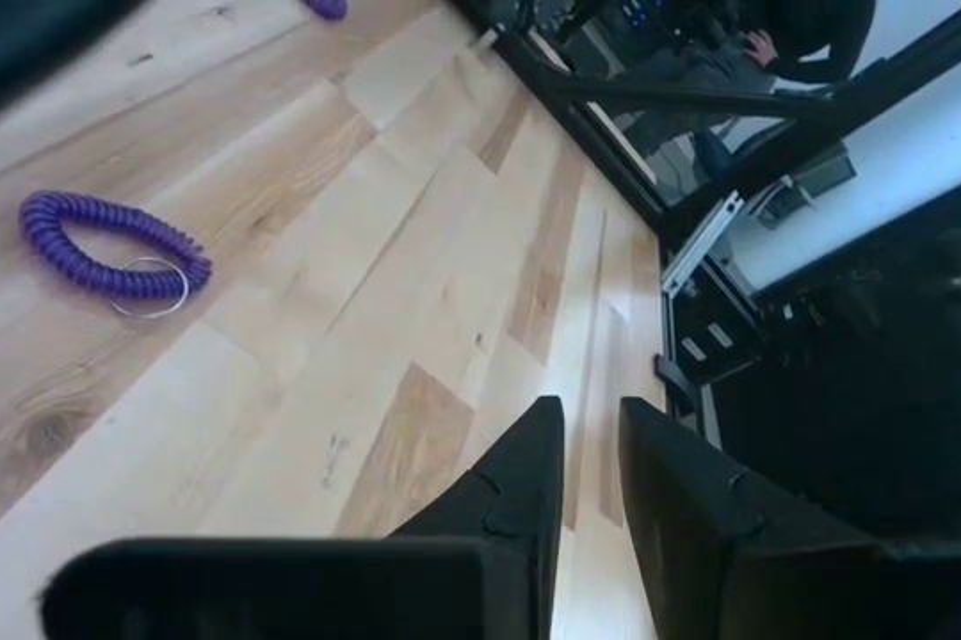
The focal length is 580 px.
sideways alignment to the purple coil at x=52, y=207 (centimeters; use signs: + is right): -18
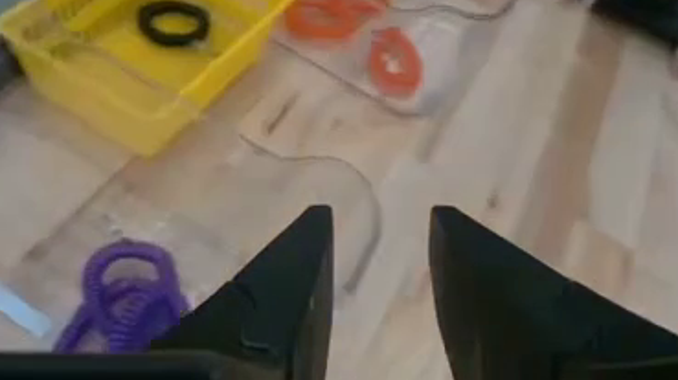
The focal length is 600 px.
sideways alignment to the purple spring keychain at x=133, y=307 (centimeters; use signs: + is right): -11
